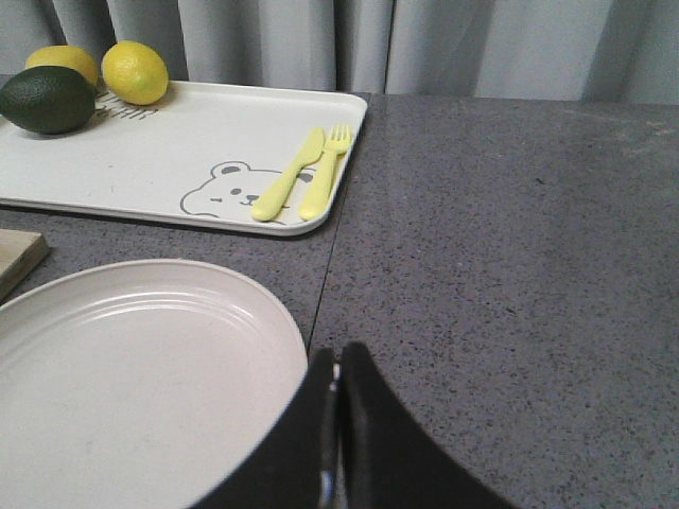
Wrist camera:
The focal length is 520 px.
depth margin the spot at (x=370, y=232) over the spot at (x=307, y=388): 31.3 centimetres.
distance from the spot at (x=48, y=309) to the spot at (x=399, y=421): 30.2 centimetres.
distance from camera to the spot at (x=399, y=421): 8.1 centimetres.
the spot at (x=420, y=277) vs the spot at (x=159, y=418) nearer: The spot at (x=159, y=418).
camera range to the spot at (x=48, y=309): 32.0 centimetres.
